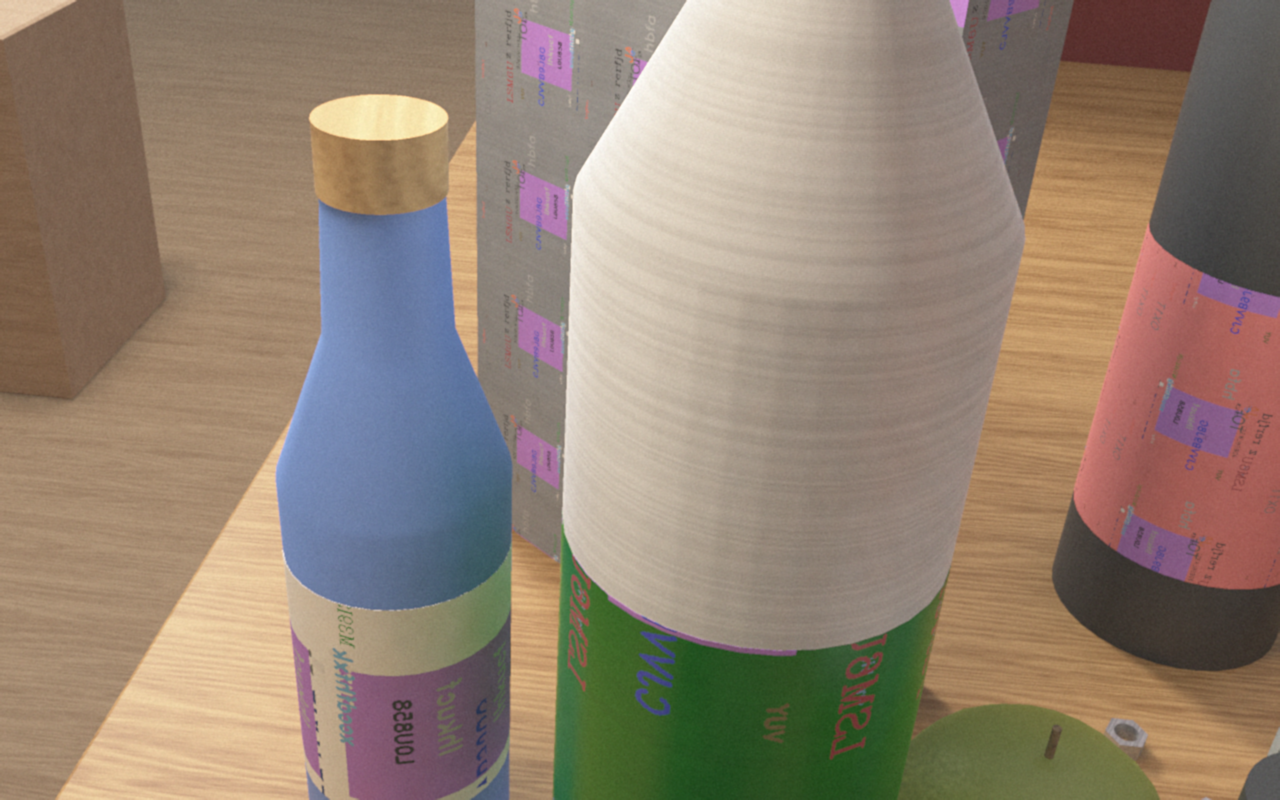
(1) I want the one farther from the camera, the bottle at (x=395, y=486) or the nut at (x=1127, y=733).
Solution: nut
(2) what depth is point (x=339, y=741) at
Use inches. Digits only.
Solution: 13.7
(3) checking depth order, point (x=630, y=769) or point (x=1079, y=16) nearer the camera?
Solution: point (x=630, y=769)
(4) What's nearer the camera in this picture, point (x=551, y=511) or point (x=1027, y=797)?
Solution: point (x=1027, y=797)
(5) depth of point (x=1202, y=679)
Use inches. Digits only.
Solution: 19.2
